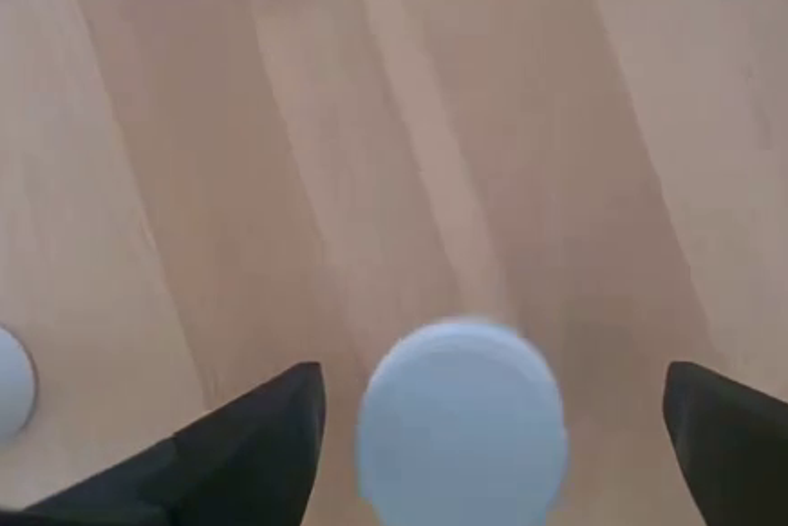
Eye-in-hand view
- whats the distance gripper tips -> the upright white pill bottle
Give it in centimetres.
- 1.7 cm
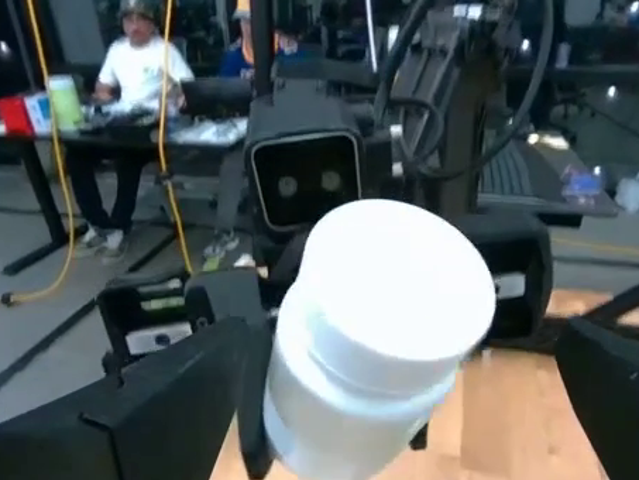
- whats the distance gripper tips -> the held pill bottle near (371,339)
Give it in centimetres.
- 3.5 cm
